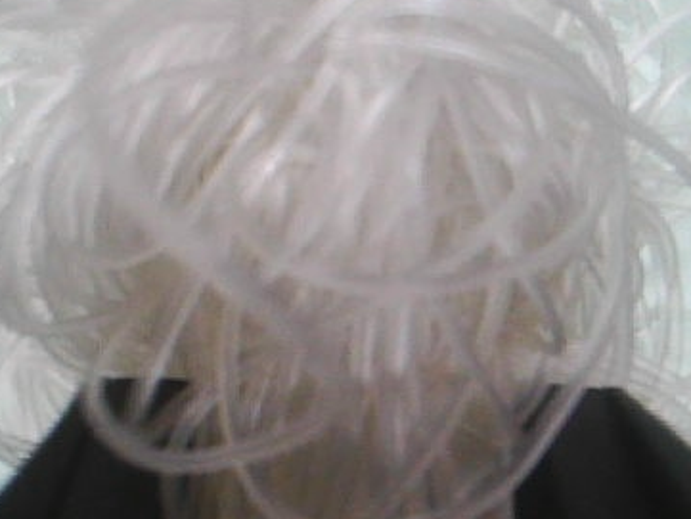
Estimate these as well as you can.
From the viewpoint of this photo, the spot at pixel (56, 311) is 11.9 centimetres away.
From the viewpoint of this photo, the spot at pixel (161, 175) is 10.8 centimetres away.
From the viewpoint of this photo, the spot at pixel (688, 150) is 17.0 centimetres away.
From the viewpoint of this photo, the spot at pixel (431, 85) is 10.8 centimetres away.
